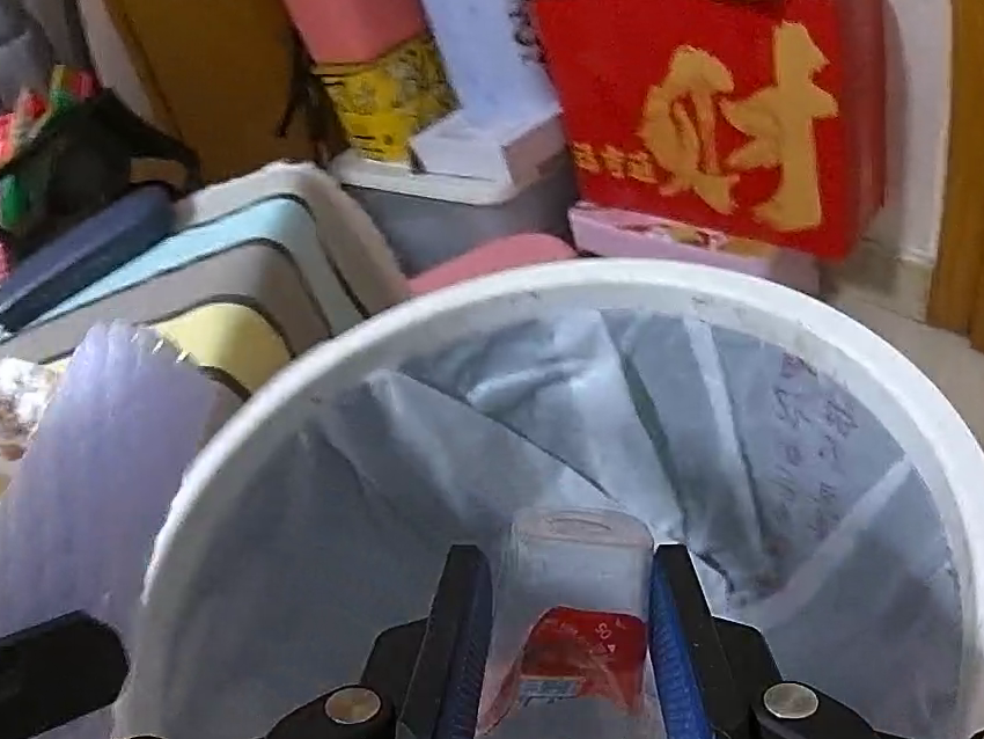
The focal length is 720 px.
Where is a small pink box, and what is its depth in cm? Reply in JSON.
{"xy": [610, 233], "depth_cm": 92.5}
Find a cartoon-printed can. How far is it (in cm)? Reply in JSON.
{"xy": [386, 97], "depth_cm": 96.9}
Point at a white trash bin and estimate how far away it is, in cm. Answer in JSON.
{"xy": [874, 521], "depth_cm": 19.0}
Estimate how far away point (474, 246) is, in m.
0.977
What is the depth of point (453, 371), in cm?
25.4
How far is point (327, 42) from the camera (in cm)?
93.6
